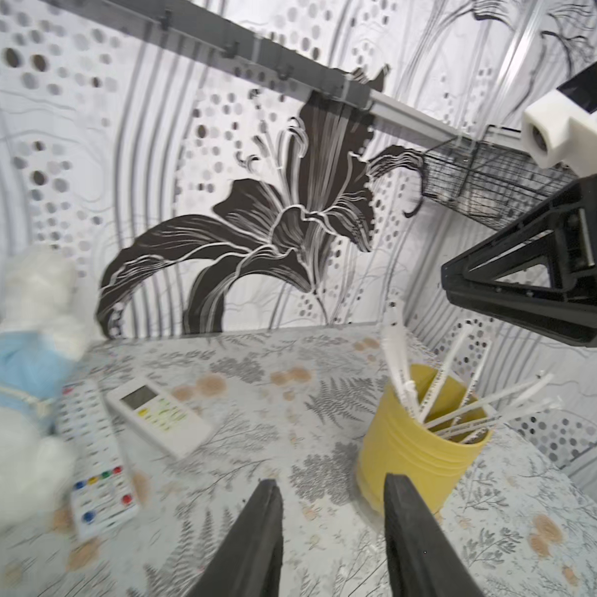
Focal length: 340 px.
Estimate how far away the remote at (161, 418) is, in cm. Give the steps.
Physical size ≈ 12.7 cm
Edges: (118, 387), (198, 446)
Apparent size = sqrt((198 - 118)^2 + (446 - 387)^2) = 99 px
Distance from the camera = focal length * physical size / apparent size = 340 * 12.7 / 99 = 43.6 cm
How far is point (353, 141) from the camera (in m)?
0.602
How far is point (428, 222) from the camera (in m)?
0.801
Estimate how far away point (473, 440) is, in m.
0.347
